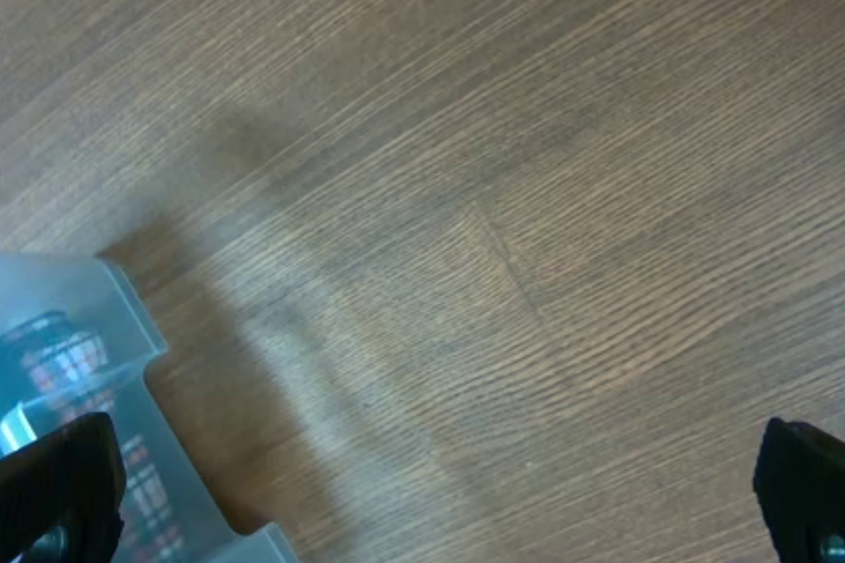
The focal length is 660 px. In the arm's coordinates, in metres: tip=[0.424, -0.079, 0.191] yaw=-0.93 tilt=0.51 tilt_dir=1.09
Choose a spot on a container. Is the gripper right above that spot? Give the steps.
Container: pixel (15, 341)
Spot straight below the gripper: (565, 297)
Error right in the image ≈ -0.235 m
Error up in the image ≈ -0.023 m
Image right, in the arm's axes = (cos(yaw), sin(yaw)) = (cos(-0.93), sin(-0.93)) = (0.598, -0.802)
Image up, in the arm's axes = (-sin(yaw), cos(yaw)) = (0.802, 0.598)
Move = error right · image right + error up · image up = -0.235 · (0.598, -0.802) + (-0.023) · (0.802, 0.598) = (-0.159, 0.175) m
Target = tip + move = (0.424, -0.079) + (-0.159, 0.175) = (0.265, 0.096) m
Distance to move = √((-0.159)² + 0.175²) = 0.236 m
Lined up (within 0.02 m)? 0.236 ≥ 0.02, so no
